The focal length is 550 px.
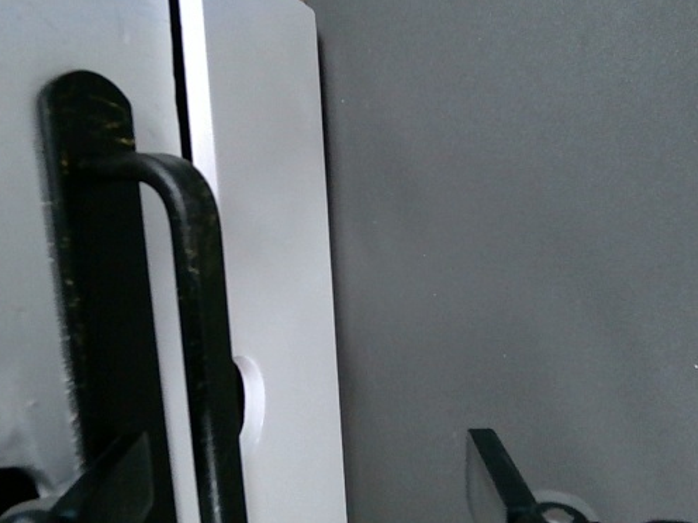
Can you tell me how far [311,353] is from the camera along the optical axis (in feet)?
0.852

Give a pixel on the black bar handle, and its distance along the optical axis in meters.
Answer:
(192,339), 0.131 meters

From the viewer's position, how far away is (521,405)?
27.3 cm

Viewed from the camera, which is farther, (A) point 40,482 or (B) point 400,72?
(B) point 400,72

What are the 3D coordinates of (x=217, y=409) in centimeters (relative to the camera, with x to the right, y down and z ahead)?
(-3.3, 3.7, 13.5)

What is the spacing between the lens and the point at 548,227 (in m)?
0.256

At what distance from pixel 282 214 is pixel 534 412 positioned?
0.159 meters

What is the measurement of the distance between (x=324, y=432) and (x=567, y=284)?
139 millimetres

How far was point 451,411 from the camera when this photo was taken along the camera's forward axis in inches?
11.21

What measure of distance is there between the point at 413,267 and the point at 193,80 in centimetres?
14.7

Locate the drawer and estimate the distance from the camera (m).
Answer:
(261,267), 0.209 m

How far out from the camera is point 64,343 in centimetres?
13.1

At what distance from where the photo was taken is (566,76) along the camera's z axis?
0.802ft

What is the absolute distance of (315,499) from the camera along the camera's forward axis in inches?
10.38

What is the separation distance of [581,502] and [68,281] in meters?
0.253

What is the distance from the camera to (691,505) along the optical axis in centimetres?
25.5

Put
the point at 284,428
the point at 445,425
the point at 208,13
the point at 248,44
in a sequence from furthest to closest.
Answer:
the point at 445,425 > the point at 284,428 > the point at 248,44 > the point at 208,13

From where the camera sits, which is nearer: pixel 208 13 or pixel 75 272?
pixel 75 272

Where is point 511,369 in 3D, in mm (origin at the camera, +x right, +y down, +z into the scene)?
(81, 54, 272)
